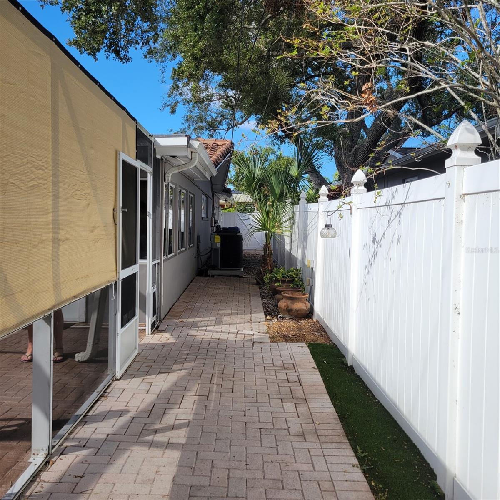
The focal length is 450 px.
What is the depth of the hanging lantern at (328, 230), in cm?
586.3
